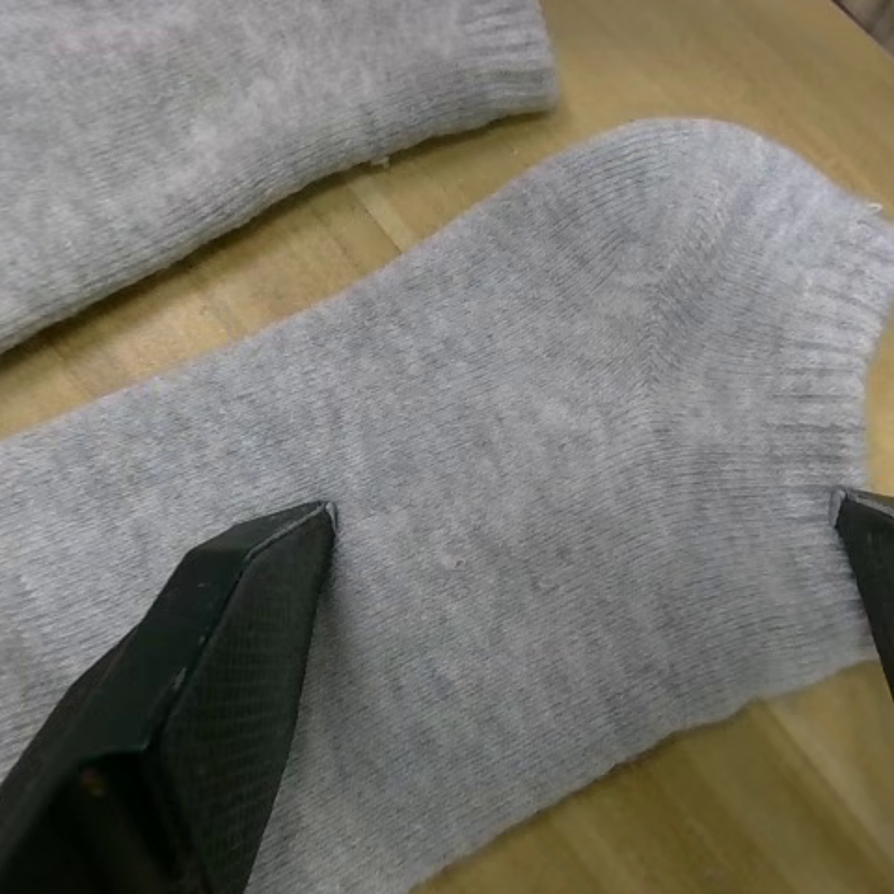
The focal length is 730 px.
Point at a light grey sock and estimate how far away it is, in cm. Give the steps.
Pixel: (576, 423)
Edges: (304, 313), (550, 801)
Apparent span = sqrt((550 - 304)**2 + (801 - 313)**2) = 546 px
Physical span ~ 7.7 cm
Distance from the camera = focal length * physical span / apparent span = 730 * 7.7 / 546 = 10.3 cm
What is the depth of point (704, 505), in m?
0.100
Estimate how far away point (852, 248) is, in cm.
11.1
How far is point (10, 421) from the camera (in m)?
0.109
